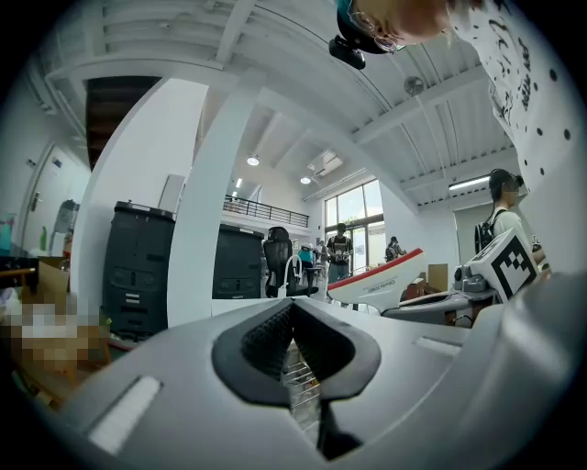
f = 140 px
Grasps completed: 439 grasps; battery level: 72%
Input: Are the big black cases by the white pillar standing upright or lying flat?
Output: Standing upright
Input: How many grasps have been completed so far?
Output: So far, 439 grasps have been completed.
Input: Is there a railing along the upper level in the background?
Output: Yes, there is.
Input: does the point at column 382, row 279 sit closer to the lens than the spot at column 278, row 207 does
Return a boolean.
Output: true
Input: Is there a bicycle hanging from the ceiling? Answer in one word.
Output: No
